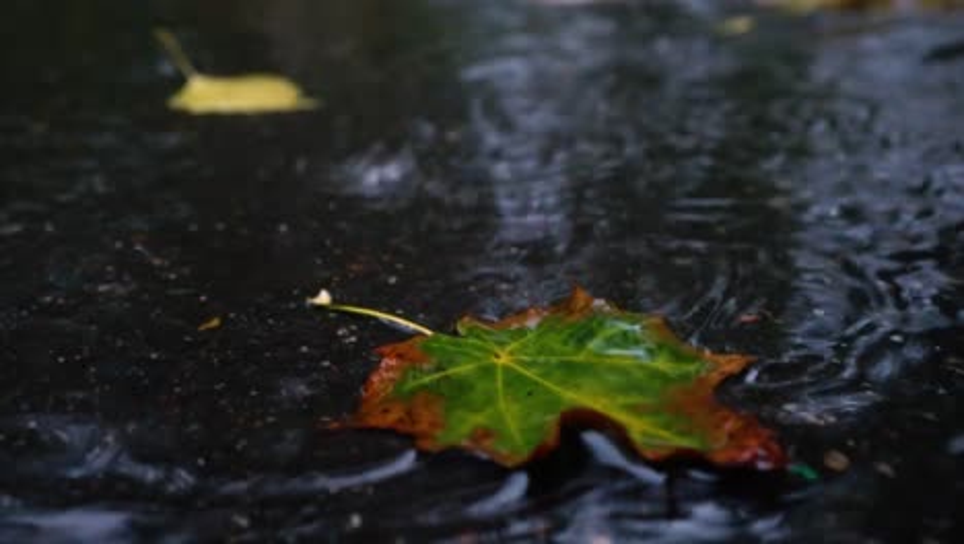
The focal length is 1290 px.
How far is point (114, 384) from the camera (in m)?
0.324
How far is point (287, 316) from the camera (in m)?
0.358
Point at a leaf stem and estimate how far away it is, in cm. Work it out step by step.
Pixel: (367, 312)
Endpoints: (310, 299), (433, 332)
Size in the image = sqrt((433 - 310)**2 + (332 - 299)**2) = 127 px
Actual size ~ 3.6 cm
Depth = focal length * actual size / size in the image = 1290 * 3.6 / 127 = 36.6 cm
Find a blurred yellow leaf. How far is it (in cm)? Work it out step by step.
Pixel: (231, 89)
Endpoints: (157, 38), (314, 108)
Size in the image = sqrt((314 - 157)**2 + (108 - 38)**2) = 172 px
Actual size ~ 7.9 cm
Depth = focal length * actual size / size in the image = 1290 * 7.9 / 172 = 59.2 cm
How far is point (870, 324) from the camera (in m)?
0.340
